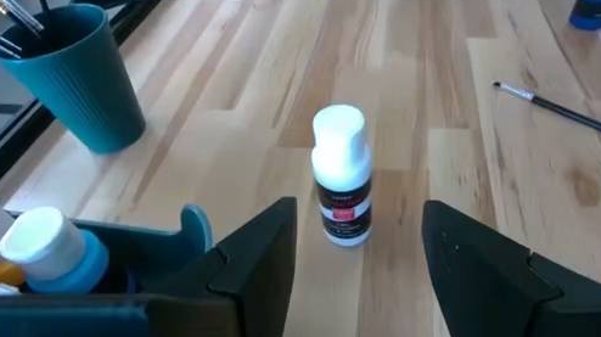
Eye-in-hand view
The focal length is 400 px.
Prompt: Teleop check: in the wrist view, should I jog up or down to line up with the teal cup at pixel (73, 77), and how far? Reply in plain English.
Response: Roughly 0.011m up.

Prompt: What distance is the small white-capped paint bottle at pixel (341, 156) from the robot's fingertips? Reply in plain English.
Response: Roughly 0.098m.

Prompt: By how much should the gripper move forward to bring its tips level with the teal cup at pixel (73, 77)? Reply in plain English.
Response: I'd say 0.190m.

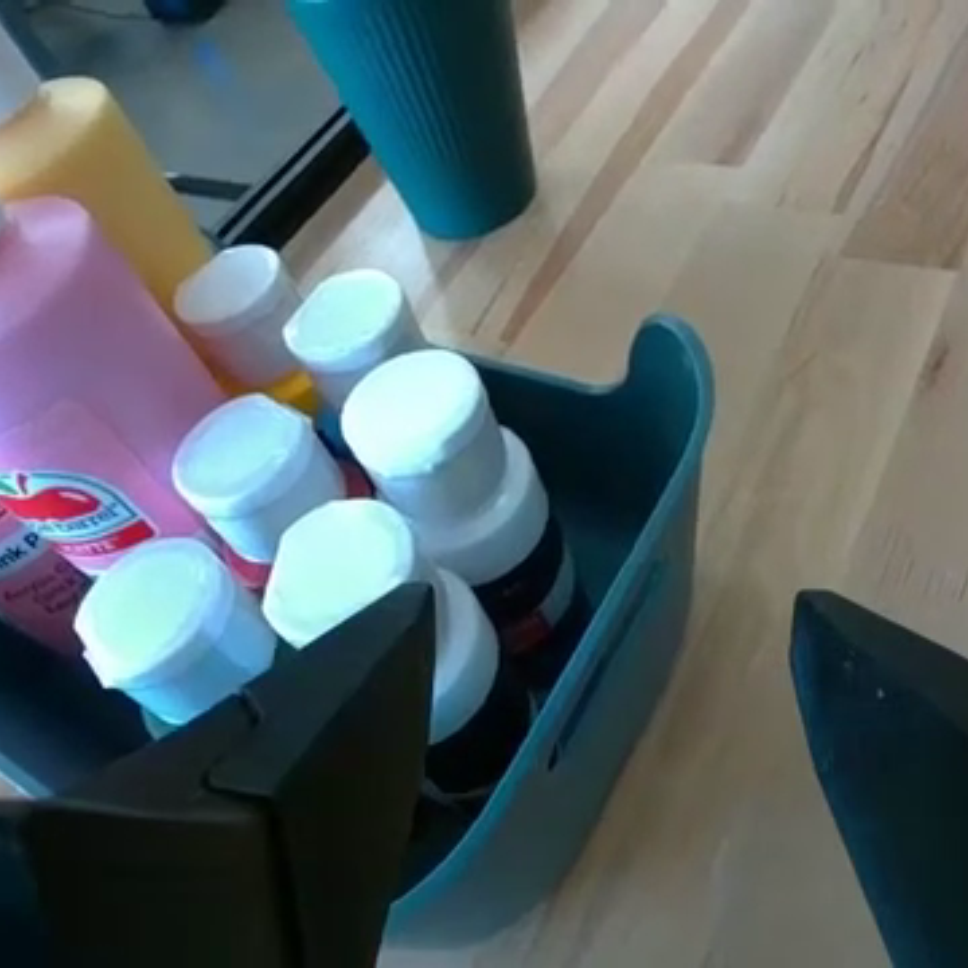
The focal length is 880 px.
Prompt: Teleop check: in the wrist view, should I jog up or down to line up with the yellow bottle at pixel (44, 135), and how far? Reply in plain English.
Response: Roughly 0.064m up.

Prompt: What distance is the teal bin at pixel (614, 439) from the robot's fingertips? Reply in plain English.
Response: Roughly 0.118m.

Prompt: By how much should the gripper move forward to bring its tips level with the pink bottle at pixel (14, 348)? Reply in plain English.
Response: I'd say 0.047m.

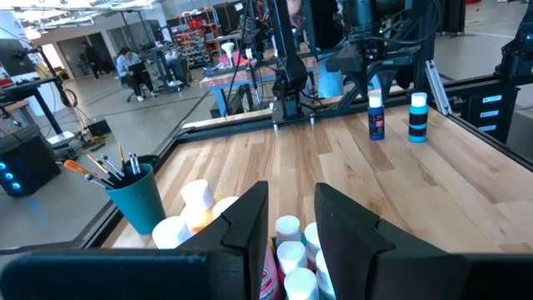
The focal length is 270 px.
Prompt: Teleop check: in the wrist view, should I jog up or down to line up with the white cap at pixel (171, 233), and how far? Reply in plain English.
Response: Roughly 0.069m down.

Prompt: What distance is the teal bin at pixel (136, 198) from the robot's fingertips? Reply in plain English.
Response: Roughly 0.401m.

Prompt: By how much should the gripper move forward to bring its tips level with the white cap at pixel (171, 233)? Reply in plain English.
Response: I'd say 0.069m.

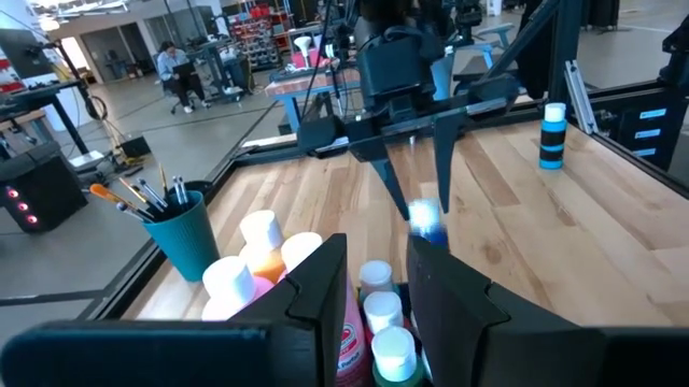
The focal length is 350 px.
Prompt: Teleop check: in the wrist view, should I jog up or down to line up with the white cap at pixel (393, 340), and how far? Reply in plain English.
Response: Roughly 0.105m down.

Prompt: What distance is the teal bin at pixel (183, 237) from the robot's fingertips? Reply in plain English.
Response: Roughly 0.395m.

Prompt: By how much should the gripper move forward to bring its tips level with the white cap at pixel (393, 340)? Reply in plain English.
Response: I'd say 0.079m.

